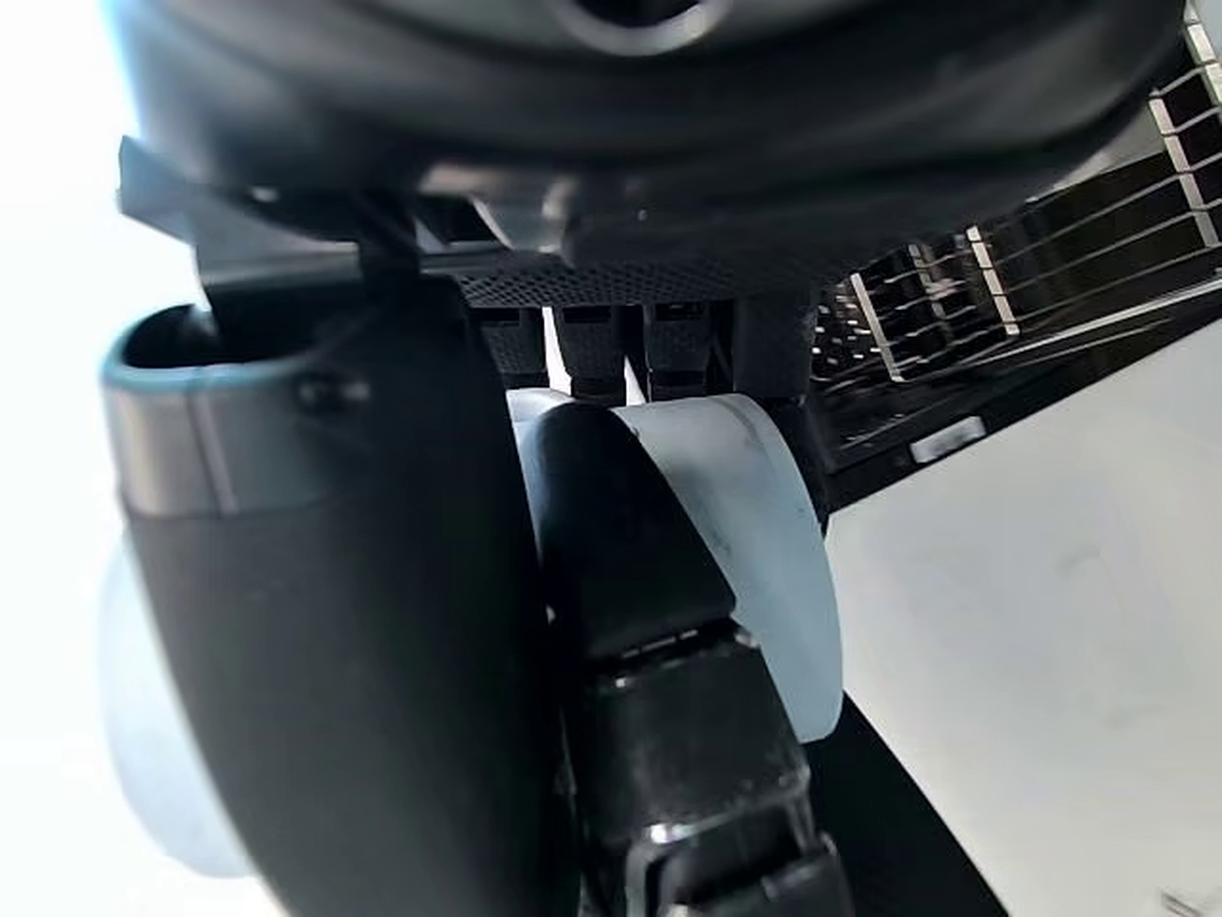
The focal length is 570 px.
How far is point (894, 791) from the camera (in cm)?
10.5
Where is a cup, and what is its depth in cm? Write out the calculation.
Position in the image: (764, 518)
Edges: (686, 399), (841, 676)
Apparent size = √((841 − 686)² + (676 − 399)²) = 317 px
Actual size ≈ 5.5 cm
Depth = focal length × actual size / apparent size = 570 × 5.5 / 317 = 9.9 cm
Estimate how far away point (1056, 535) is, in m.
0.423
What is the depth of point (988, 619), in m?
0.401
